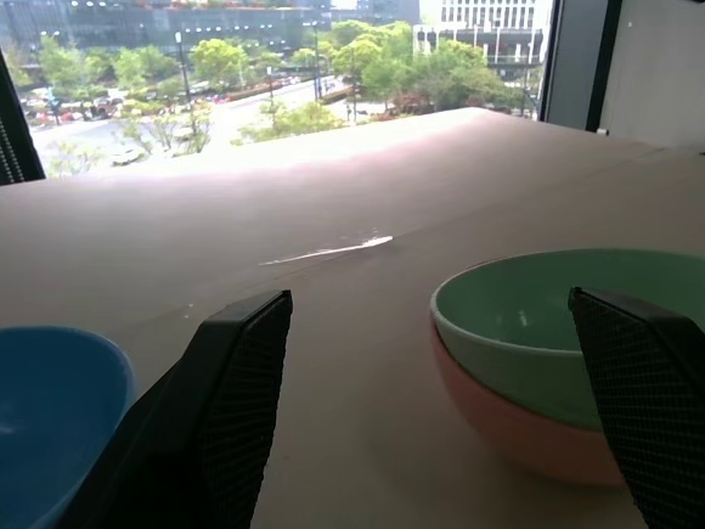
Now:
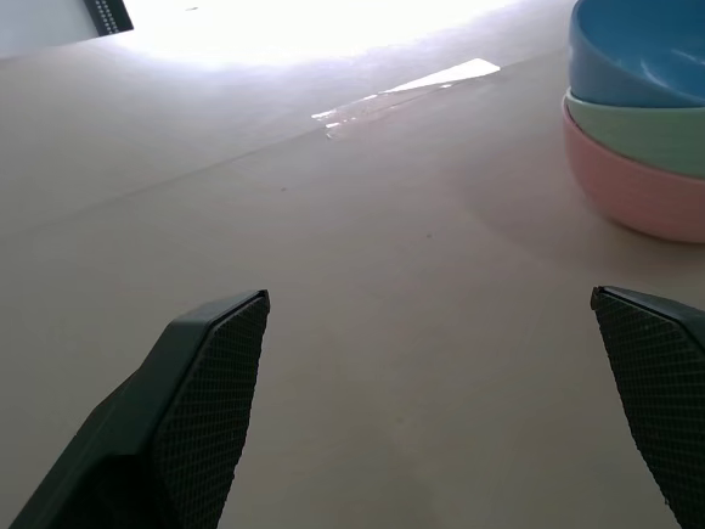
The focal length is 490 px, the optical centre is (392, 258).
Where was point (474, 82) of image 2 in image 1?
[363, 253]
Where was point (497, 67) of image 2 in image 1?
[390, 237]
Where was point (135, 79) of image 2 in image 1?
[1, 239]
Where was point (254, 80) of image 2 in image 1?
[134, 245]
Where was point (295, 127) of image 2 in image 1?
[161, 302]
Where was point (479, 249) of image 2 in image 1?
[333, 474]
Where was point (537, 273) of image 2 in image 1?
[398, 508]
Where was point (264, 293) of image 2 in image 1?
on the gripper
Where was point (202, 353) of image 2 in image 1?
on the gripper
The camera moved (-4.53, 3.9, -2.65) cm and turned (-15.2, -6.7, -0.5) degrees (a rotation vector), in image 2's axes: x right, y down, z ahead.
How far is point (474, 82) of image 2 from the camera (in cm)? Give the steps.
Same point in image 1: (363, 253)
Lens distortion: small
With the camera's turn undone = (363, 253) rotated by (15.2, 6.7, 0.5) degrees = (421, 119)
Shift in x = 421 - 474 = -53 px
Pixels from centre = 421 - 392 = 29 px
Depth = (focal length * move right - pixels from centre * move ahead) / shift = (490 * (-4.53) - 29 * (-2.65)) / (-53) = (-2219.7 - (-76.85)) / (-53) = -2142.85 / (-53) = 40.4 cm
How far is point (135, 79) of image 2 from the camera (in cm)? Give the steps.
Same point in image 1: (1, 239)
Lens distortion: too large to triangulate
Estimated depth ~ 47.3 cm
